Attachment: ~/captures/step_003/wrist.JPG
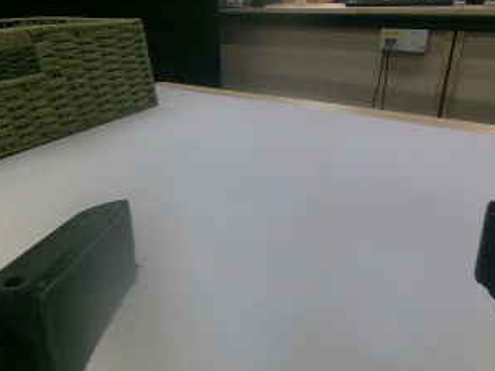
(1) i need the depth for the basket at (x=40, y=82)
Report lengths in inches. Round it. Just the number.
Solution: 16
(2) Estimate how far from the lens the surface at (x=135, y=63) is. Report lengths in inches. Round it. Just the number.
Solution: 20
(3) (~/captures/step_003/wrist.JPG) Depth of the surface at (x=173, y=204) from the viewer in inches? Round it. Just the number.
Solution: 12
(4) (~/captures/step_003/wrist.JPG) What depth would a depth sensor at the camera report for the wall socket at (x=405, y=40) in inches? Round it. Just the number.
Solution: 52
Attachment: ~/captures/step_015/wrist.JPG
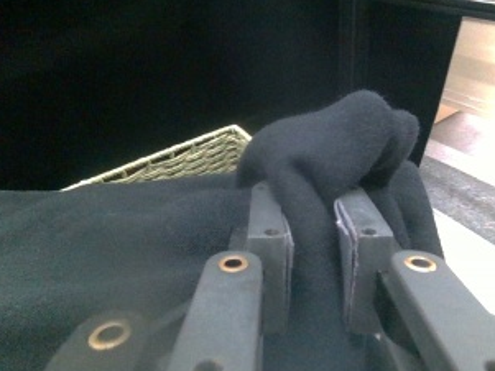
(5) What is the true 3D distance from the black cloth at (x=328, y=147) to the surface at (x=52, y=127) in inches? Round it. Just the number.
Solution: 39
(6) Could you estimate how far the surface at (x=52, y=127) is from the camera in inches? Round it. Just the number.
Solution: 37
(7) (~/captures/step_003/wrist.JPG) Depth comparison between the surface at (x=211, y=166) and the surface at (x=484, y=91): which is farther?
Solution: surface at (x=484, y=91)
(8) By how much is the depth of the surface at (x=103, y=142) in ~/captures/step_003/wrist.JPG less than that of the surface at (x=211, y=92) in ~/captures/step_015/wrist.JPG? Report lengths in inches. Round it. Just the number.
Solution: 28
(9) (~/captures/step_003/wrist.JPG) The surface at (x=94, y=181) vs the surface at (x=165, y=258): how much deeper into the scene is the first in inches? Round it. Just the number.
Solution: 4
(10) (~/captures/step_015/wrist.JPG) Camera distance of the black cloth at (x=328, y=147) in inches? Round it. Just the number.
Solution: 4
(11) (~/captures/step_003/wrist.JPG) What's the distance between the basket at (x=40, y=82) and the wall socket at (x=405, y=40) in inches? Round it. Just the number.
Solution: 51
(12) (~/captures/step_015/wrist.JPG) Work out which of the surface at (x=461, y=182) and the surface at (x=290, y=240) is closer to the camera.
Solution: surface at (x=290, y=240)
